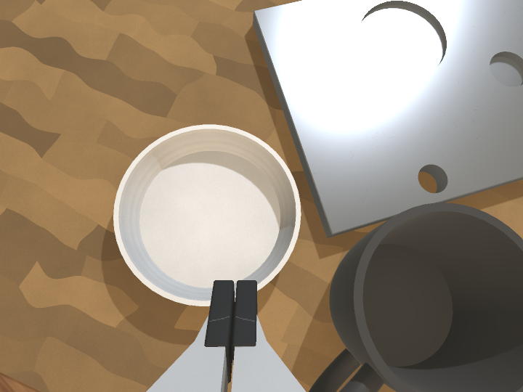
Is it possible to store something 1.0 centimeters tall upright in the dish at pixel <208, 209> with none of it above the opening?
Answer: yes
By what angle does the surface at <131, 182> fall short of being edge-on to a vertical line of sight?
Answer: 20°
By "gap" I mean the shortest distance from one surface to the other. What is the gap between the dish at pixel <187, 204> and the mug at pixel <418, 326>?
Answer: 2.4 centimeters
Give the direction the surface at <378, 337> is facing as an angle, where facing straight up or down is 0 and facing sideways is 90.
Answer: 0°
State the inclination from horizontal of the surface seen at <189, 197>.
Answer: 0°
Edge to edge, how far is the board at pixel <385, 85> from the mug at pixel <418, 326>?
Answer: 0.6 centimeters
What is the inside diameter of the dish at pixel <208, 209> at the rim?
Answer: 8.9 centimeters
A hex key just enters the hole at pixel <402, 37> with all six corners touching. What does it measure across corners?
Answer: 5.4 centimeters
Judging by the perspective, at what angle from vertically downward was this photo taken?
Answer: 15°
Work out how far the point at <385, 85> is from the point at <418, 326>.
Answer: 13.6 centimeters
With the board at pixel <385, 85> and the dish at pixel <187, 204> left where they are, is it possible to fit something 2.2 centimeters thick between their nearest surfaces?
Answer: no
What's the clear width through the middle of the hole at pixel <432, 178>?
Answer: 1.7 centimeters
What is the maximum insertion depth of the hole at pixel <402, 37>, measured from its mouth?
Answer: 0.4 centimeters
